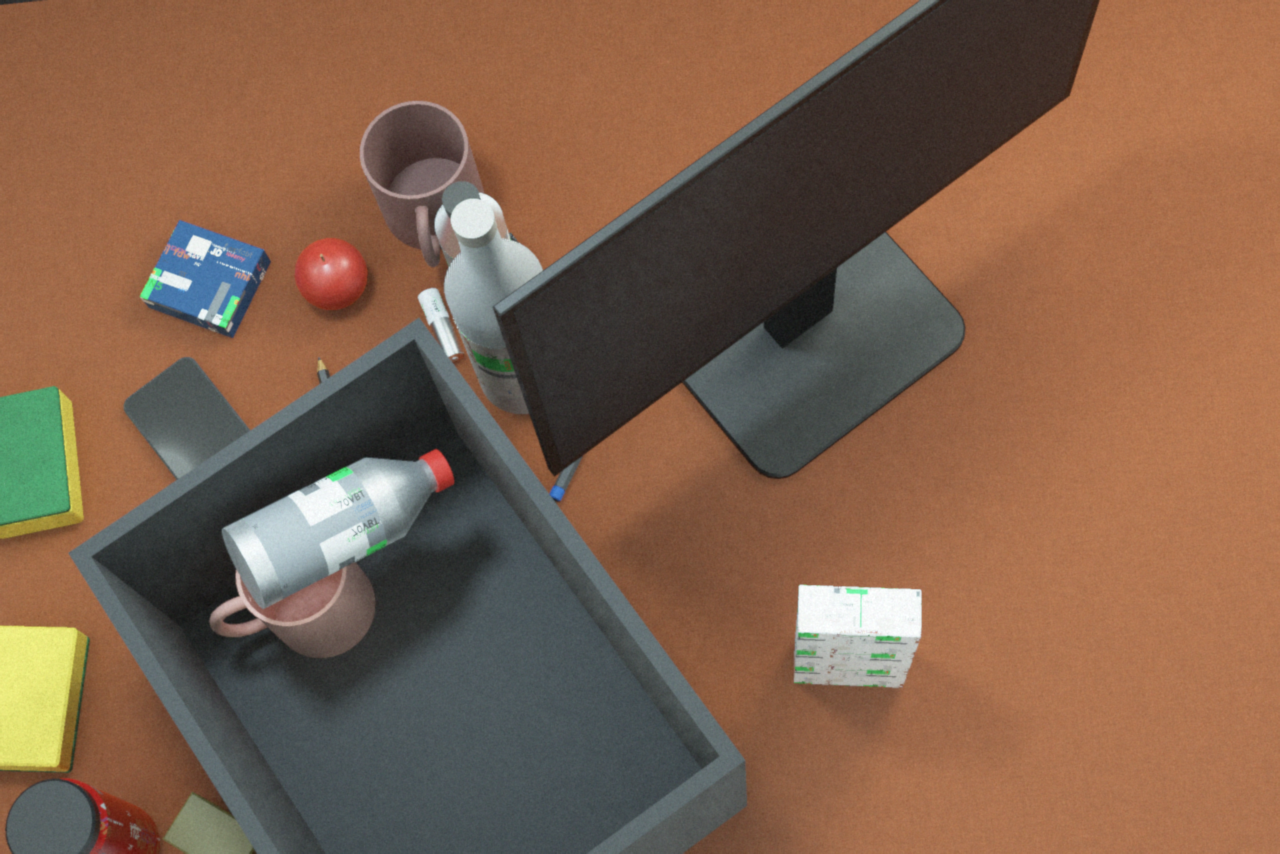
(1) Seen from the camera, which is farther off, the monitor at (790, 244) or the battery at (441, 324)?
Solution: battery
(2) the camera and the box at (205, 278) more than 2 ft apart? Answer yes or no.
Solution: yes
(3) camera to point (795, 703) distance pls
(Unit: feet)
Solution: 4.9
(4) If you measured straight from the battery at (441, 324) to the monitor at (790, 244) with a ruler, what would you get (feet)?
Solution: 1.2
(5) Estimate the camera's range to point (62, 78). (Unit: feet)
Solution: 5.6
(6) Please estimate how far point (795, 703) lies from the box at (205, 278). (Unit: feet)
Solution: 2.0
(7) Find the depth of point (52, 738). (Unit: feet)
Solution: 4.9
